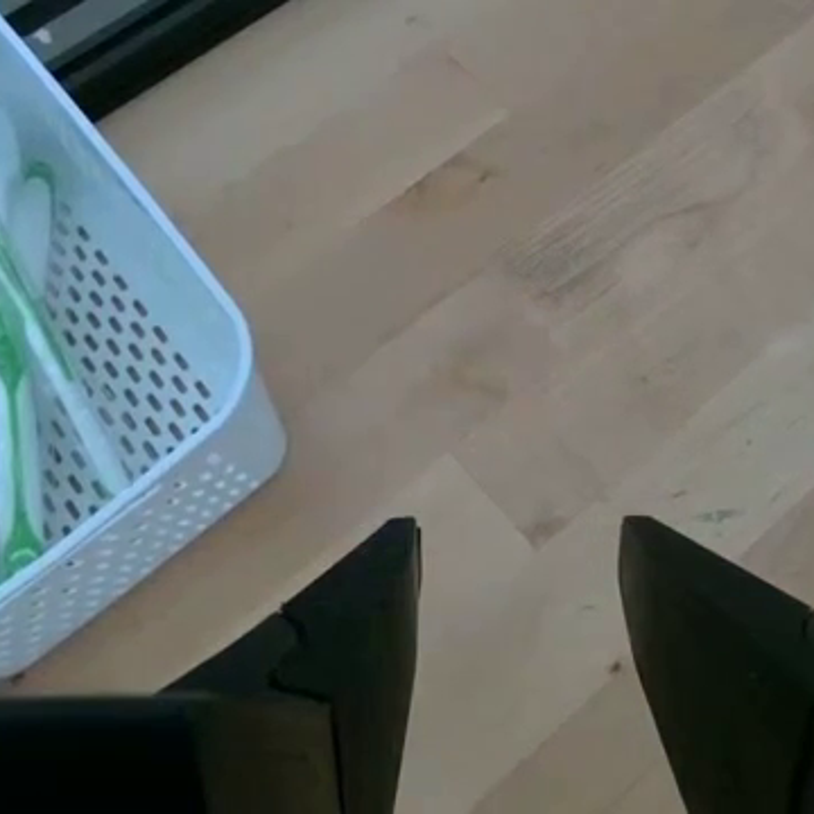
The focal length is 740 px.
Does the white basket near 204,455 lie left or right of the jaws? Left
Tell me the distance between the camera and the white basket near 204,455. 185 mm
